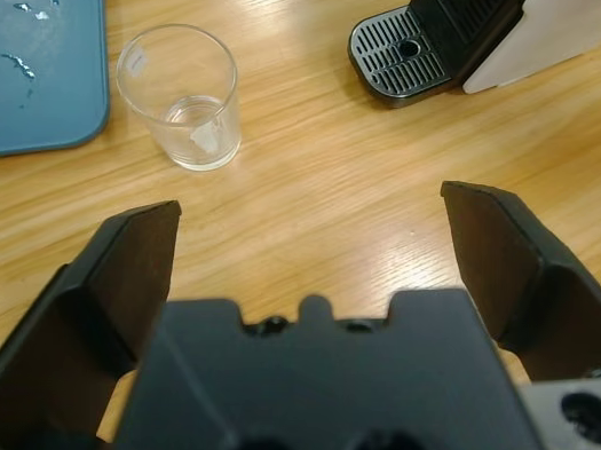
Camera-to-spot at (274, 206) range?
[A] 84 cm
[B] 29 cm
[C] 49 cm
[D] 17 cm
B
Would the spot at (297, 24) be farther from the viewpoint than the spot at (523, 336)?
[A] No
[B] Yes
B
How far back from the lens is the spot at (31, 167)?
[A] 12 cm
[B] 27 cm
B
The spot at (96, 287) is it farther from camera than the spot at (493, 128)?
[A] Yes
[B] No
B
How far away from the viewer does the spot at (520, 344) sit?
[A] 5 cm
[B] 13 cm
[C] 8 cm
C
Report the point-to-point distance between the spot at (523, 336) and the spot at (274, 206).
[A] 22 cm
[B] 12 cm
A
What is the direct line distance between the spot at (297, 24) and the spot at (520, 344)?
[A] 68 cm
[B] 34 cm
B
